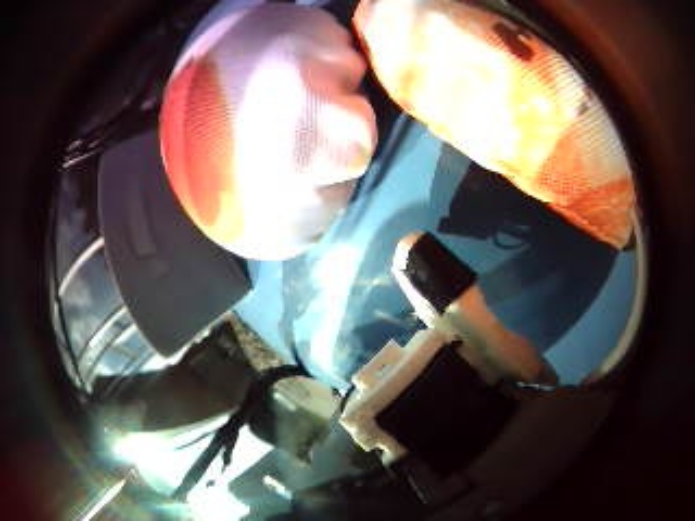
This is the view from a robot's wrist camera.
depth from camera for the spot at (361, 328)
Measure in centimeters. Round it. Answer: 14 cm
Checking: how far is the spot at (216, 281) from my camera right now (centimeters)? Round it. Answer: 18 cm
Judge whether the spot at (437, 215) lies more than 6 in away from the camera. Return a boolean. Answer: False
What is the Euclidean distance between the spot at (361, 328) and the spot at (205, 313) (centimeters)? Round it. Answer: 19 cm
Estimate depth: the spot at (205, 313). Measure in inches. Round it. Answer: 6 in
